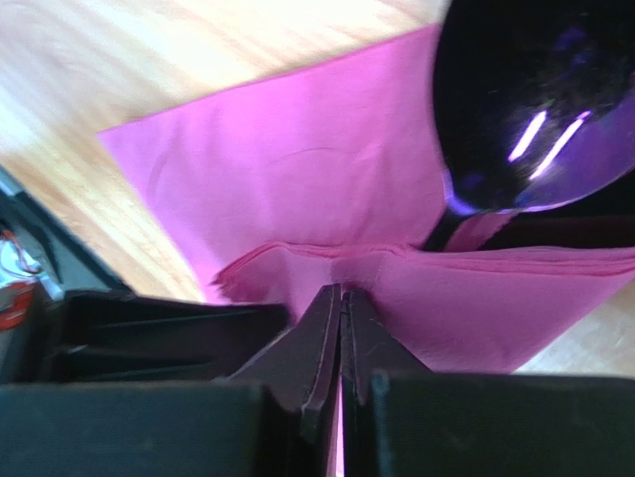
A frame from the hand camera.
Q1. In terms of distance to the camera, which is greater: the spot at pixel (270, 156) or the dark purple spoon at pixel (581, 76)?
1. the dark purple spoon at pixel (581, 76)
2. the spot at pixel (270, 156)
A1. 2. the spot at pixel (270, 156)

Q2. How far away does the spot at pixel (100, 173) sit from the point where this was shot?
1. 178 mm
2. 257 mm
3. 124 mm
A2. 2. 257 mm

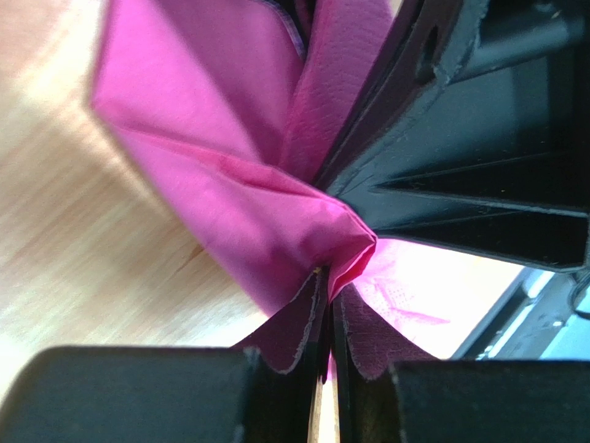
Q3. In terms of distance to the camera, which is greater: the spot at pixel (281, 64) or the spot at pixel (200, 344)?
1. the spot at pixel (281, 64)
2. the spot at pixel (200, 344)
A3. 2. the spot at pixel (200, 344)

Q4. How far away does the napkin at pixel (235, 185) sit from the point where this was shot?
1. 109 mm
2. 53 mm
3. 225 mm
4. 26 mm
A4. 1. 109 mm

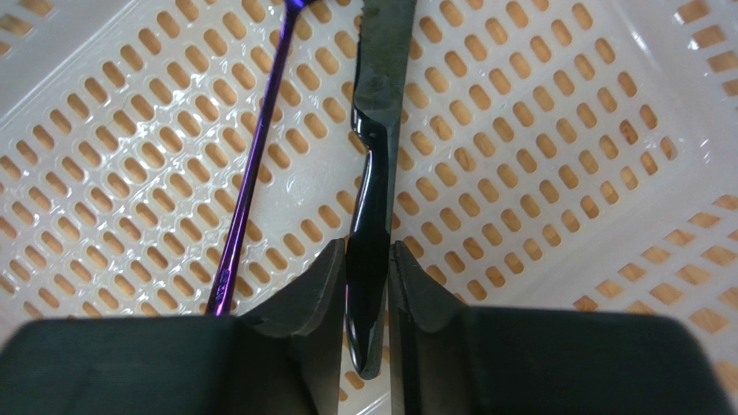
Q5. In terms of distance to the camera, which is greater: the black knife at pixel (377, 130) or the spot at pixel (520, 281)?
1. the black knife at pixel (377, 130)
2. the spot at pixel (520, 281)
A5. 2. the spot at pixel (520, 281)

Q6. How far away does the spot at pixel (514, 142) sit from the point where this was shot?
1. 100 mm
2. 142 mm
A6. 2. 142 mm

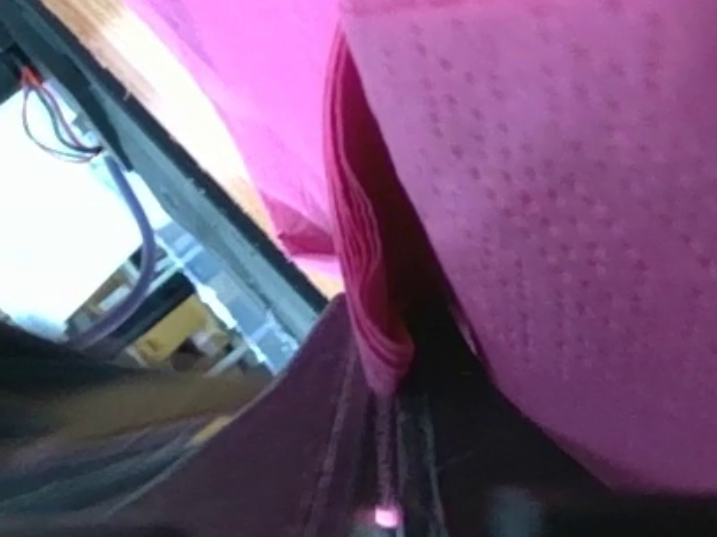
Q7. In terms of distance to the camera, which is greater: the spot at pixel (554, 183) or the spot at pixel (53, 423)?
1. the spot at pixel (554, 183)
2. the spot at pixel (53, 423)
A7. 2. the spot at pixel (53, 423)

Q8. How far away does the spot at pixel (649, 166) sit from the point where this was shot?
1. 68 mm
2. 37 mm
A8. 1. 68 mm

